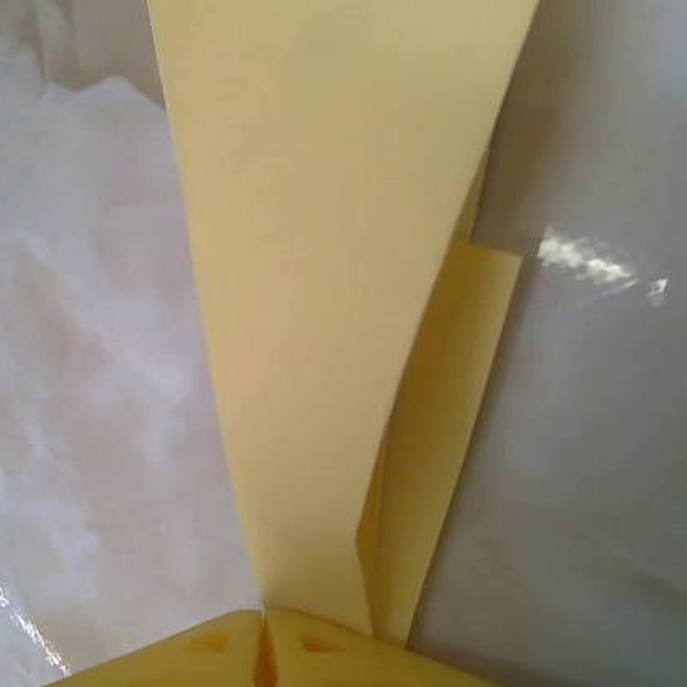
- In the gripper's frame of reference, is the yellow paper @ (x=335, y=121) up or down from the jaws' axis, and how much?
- Up by 2.7 in
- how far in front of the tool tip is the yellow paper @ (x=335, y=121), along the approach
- 0.5 in
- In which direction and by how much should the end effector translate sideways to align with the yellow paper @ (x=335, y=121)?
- Right by 0.3 in
